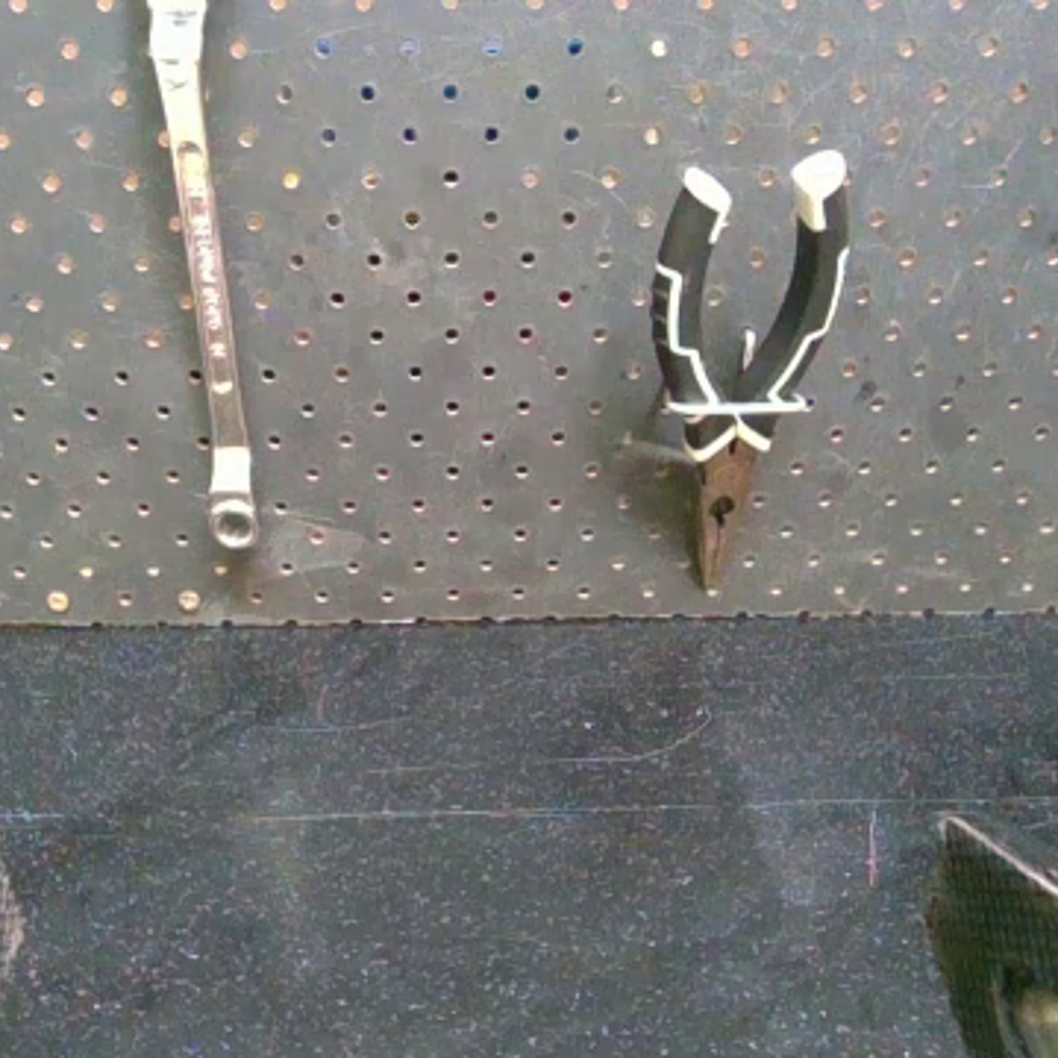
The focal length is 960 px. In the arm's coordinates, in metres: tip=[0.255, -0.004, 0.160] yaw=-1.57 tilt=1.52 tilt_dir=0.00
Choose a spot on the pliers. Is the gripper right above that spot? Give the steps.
Pliers: at (733, 412)
Spot straight below the gripper: below the image
Gap right in the image ≈ 0.078 m
Gap up in the image ≈ 0.227 m
Image right, in the arm's axes = (cos(yaw), sin(yaw)) = (cos(-1.57), sin(-1.57)) = (0.001, -1.000)
Image up, in the arm's axes = (-sin(yaw), cos(yaw)) = (1.000, 0.001)
Move = gap right × image right + gap up × image up = 0.078 × (0.001, -1.000) + 0.227 × (1.000, 0.001) = (0.227, -0.078) m
New position = tip + move = (0.255, -0.004) + (0.227, -0.078) = (0.482, -0.082) m
Length of the move = √(0.227² + (-0.078)²) = 0.240 m
Lined up (within 0.02 m)? 0.240 ≥ 0.02, so no
